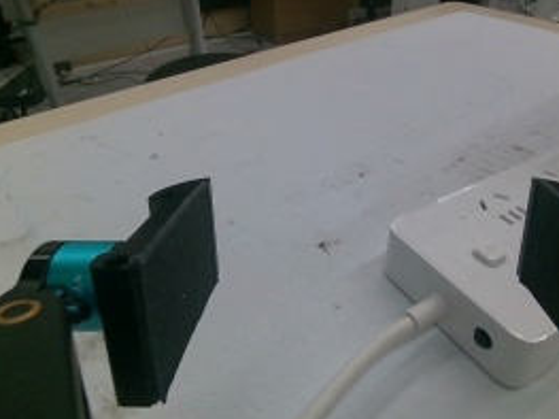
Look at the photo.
please estimate depth for the strip at <470, 269>
Give it in inches. Leave out the unit.
7.6
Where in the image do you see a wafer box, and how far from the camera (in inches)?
No wafer box in this image
